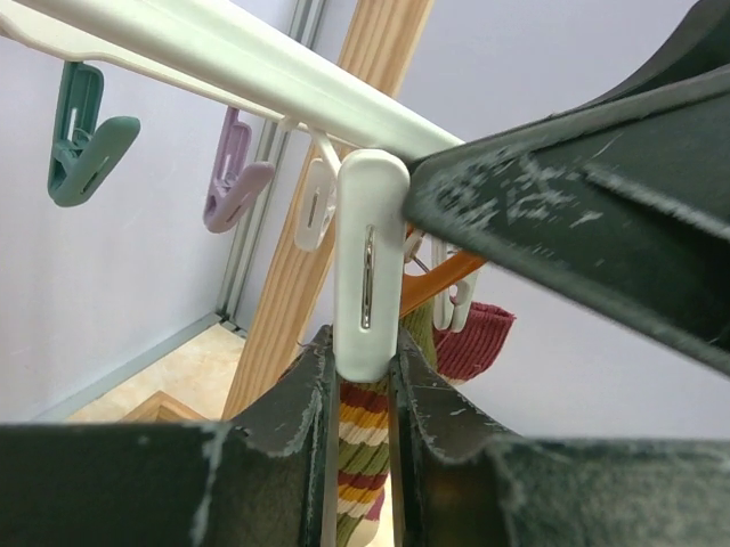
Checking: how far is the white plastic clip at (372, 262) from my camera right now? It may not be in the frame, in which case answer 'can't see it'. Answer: ~10.4 cm
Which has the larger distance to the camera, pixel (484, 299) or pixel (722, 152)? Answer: pixel (484, 299)
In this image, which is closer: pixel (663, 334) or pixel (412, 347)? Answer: pixel (663, 334)
